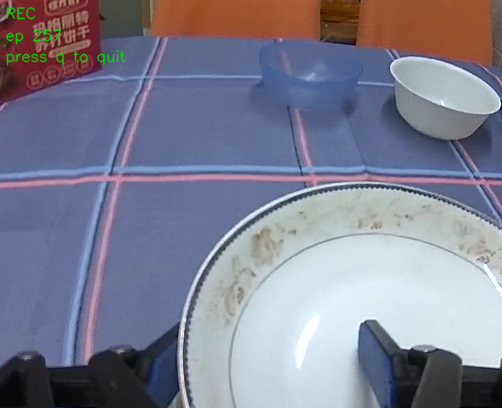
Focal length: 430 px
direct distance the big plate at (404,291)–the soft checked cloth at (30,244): 225 millimetres
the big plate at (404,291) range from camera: 172 millimetres
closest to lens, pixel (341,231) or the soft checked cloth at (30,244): pixel (341,231)
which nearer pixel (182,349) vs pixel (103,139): pixel (182,349)
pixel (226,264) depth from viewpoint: 150 millimetres
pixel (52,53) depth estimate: 388 millimetres
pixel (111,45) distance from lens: 487 millimetres
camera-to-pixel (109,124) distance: 355 millimetres
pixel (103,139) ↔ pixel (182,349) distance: 265 millimetres
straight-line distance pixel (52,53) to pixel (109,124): 123 millimetres
